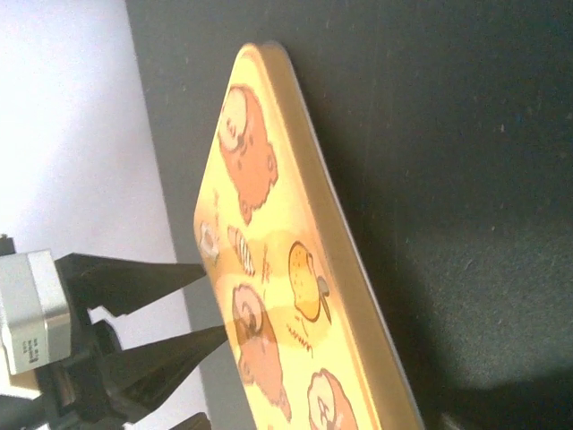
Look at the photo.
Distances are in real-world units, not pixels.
The straight-line distance between the spot at pixel (x=276, y=47) and the spot at pixel (x=388, y=332) is 106mm.
Of the spot at pixel (x=284, y=193) and the spot at pixel (x=99, y=306), the one nearer the lens is the spot at pixel (x=284, y=193).
From the viewpoint of this photo, the spot at pixel (x=428, y=159) is 92mm away.
The 3D distance between the spot at pixel (x=236, y=67) and the spot at pixel (x=99, y=306) comes to 196mm.
The z-distance from the camera to the spot at pixel (x=236, y=67) is 162mm.
The camera sees the spot at pixel (x=388, y=332) at a depth of 112mm.
The camera sees the spot at pixel (x=104, y=294) at a depth of 265mm.
